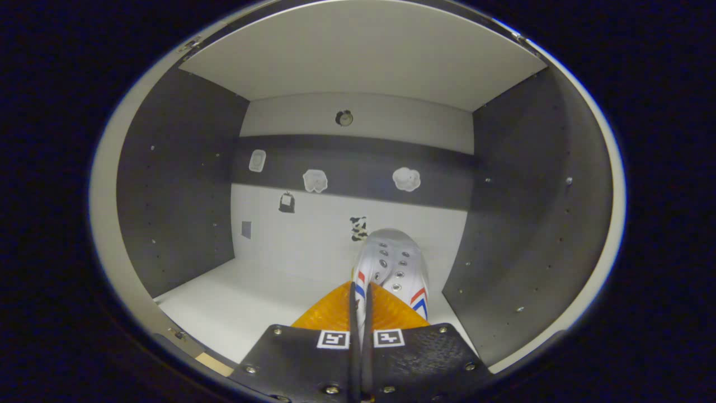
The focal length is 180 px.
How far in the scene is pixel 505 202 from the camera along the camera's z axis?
0.193 meters

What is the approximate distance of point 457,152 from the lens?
0.290m

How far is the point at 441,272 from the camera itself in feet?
1.087

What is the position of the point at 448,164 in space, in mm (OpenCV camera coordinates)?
(167, -86, 296)

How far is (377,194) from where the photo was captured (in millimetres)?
316

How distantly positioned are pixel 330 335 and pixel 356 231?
0.887 ft

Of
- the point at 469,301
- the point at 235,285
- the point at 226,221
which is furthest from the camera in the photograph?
the point at 226,221

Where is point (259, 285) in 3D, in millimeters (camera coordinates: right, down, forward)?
(-203, 186, 293)

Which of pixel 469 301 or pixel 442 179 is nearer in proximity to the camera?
pixel 469 301

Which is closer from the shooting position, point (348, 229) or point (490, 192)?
point (490, 192)

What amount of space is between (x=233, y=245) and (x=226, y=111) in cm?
35.6

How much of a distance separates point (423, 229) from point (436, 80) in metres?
0.305

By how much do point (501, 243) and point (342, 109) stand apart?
0.369 metres

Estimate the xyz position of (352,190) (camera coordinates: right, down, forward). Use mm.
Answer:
(-12, -32, 317)

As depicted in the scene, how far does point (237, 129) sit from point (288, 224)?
271 millimetres

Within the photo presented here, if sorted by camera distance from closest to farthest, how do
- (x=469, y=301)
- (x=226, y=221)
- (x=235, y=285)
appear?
1. (x=469, y=301)
2. (x=235, y=285)
3. (x=226, y=221)

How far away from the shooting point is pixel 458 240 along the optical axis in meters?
0.318

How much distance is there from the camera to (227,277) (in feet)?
0.931

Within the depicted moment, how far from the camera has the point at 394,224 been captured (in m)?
0.324

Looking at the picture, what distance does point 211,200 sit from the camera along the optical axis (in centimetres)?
27.8

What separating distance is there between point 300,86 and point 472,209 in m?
0.408

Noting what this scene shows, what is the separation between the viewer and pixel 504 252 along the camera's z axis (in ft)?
0.580

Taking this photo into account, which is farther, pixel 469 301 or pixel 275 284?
pixel 275 284
